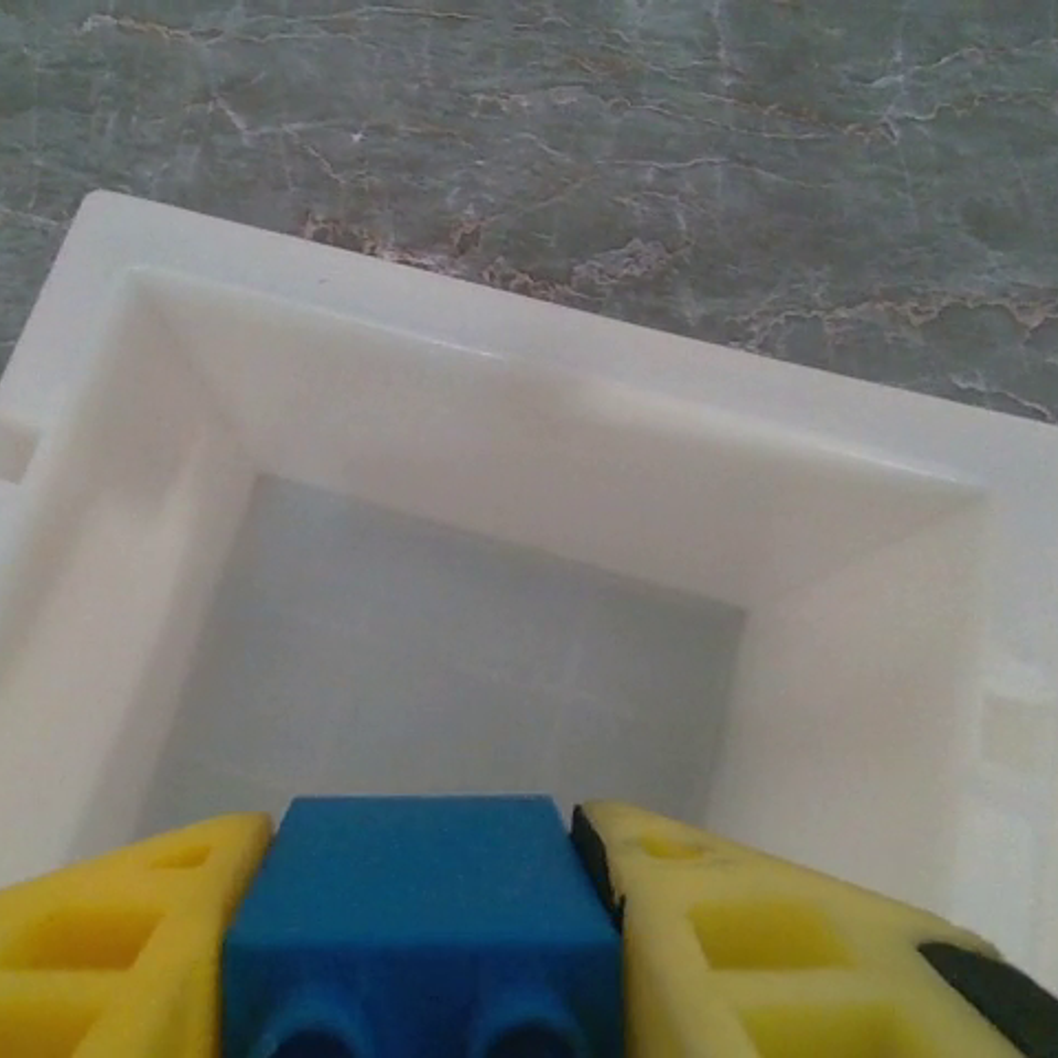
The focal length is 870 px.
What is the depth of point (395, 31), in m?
0.206
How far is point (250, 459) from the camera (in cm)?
16.5
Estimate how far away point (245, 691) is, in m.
0.165
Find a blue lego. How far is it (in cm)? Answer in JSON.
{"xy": [422, 882], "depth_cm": 7.7}
